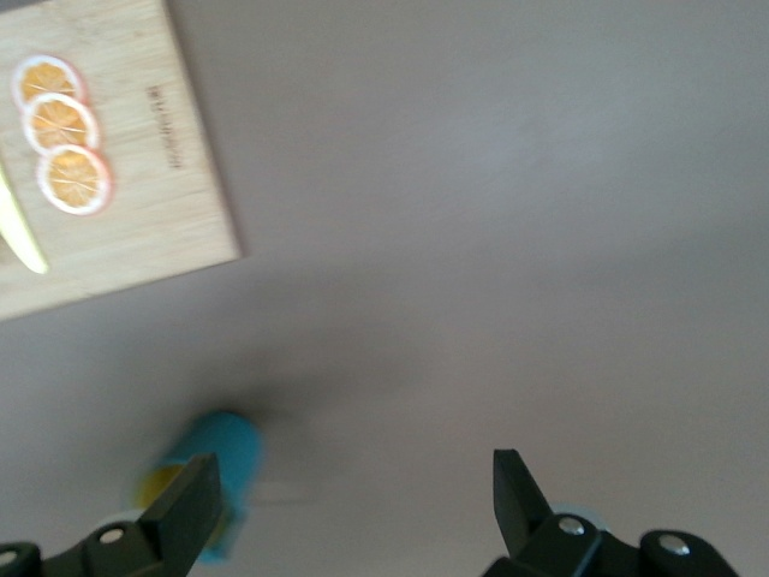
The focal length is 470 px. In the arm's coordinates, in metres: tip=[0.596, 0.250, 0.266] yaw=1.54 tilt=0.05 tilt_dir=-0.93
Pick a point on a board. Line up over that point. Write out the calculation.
Board: at (164, 227)
Going straight down, the gripper lands at: (383, 314)
Offset right in the picture ≈ -0.190 m
Offset up in the picture ≈ 0.081 m
Picture right, in the arm's axes = (cos(yaw), sin(yaw)) = (cos(1.54), sin(1.54)) = (0.031, 1.000)
Picture up, in the arm's axes = (-sin(yaw), cos(yaw)) = (-1.000, 0.031)
Move = offset right · picture right + offset up · picture up = -0.190 · (0.031, 1.000) + 0.081 · (-1.000, 0.031) = (-0.087, -0.187) m
Goal = tip + move = (0.596, 0.250) + (-0.087, -0.187) = (0.509, 0.063) m
Length of the move = √((-0.087)² + (-0.187)²) = 0.206 m
Lined up to begin with (within 0.02 m)? 0.206 ≥ 0.02, so no
